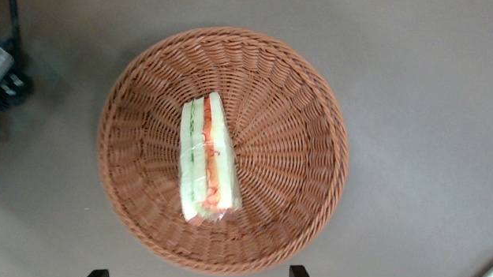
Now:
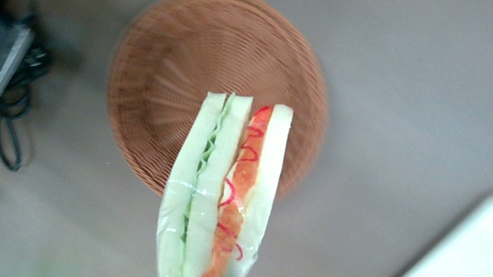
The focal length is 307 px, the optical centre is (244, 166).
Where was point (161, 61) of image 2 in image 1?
[162, 99]
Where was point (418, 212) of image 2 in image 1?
[432, 272]
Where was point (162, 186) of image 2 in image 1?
[153, 240]
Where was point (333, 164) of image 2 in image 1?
[344, 218]
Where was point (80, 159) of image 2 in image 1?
[51, 202]
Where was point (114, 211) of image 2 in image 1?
[88, 265]
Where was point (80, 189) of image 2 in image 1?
[48, 238]
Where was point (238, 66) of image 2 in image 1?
[249, 109]
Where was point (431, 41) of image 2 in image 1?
[449, 97]
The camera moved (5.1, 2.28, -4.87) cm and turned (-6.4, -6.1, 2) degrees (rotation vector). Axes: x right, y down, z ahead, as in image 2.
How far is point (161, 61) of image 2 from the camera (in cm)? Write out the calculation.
Same point in image 1: (162, 99)
Lens distortion: small
With the camera's turn undone = (162, 99) rotated by (6.4, 6.1, -2) degrees = (191, 66)
Disparity in x = 191 - 161 = 30 px
Pixels from centre = 191 - 244 = -53 px
Depth = (focal length * move right - pixels from centre * move ahead) / disparity = (307 * 5.1 - (-53) * (-4.87)) / 30 = (1565.7 - 258.11) / 30 = 1307.59 / 30 = 43.6 cm
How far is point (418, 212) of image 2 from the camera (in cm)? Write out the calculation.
Same point in image 1: (432, 272)
Lens distortion: small
With the camera's turn undone = (432, 272) rotated by (6.4, 6.1, -2) degrees = (476, 234)
Disparity in x = 476 - 418 = 58 px
Pixels from centre = 476 - 244 = 232 px
Depth = (focal length * move right - pixels from centre * move ahead) / disparity = (307 * 5.1 - 232 * (-4.87)) / 58 = (1565.7 - (-1129.84)) / 58 = 2695.54 / 58 = 46.5 cm
